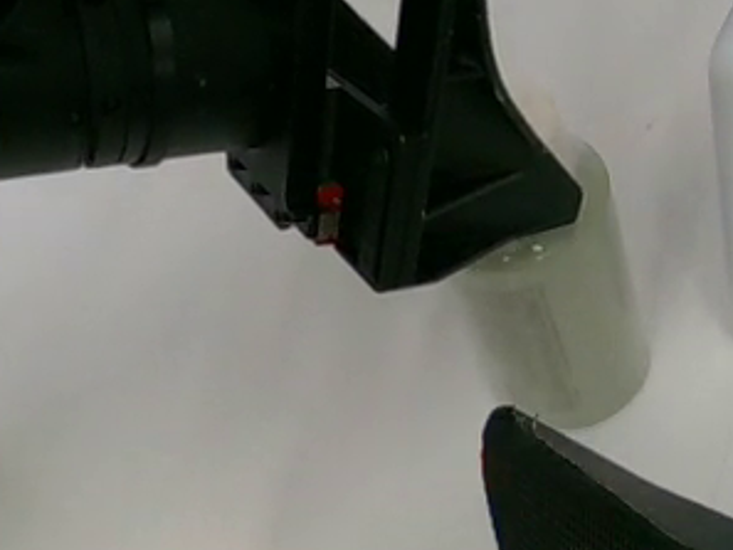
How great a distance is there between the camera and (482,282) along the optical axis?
1.173ft

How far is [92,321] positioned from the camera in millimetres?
568

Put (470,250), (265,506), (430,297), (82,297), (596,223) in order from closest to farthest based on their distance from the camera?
(470,250) → (596,223) → (265,506) → (430,297) → (82,297)

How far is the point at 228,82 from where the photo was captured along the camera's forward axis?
0.267 m

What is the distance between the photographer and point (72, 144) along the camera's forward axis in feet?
0.837

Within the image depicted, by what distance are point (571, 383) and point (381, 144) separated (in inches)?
6.87

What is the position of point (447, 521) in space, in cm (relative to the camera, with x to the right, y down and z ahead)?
(3.4, 10.6, 42.0)

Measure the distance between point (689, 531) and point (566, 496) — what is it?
2.1 centimetres

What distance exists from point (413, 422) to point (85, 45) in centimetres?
26.4

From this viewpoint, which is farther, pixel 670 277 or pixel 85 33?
pixel 670 277

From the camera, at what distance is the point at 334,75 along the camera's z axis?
28.1 cm

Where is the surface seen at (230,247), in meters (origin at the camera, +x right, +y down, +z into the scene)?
(-0.081, -0.016, 0.568)

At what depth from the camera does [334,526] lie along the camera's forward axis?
43.5 centimetres

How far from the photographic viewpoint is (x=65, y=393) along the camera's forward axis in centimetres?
54.1

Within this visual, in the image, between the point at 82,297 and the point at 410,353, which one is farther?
the point at 82,297

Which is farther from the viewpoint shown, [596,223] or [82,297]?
[82,297]

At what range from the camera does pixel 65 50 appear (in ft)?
0.795

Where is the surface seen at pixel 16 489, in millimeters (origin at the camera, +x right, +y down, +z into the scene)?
(-193, 119, 507)

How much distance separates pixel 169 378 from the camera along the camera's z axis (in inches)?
20.51

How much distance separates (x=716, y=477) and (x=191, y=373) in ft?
0.855

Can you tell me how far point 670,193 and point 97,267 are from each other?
1.092 feet

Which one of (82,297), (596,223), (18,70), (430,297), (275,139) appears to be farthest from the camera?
(82,297)

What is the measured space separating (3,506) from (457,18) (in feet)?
1.256
